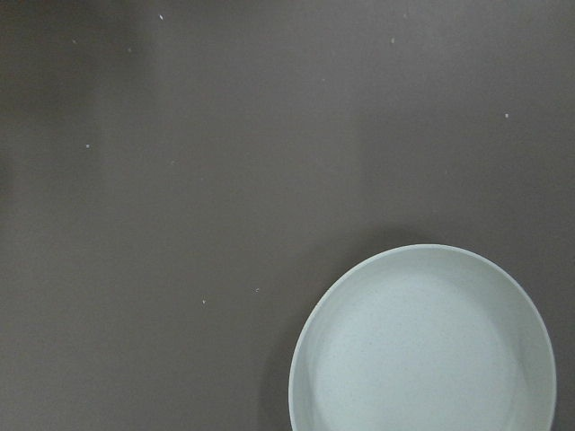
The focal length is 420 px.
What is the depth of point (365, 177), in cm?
35.5
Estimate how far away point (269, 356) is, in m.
0.336
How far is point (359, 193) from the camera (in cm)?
35.4
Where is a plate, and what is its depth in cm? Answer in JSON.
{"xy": [422, 342], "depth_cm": 33.8}
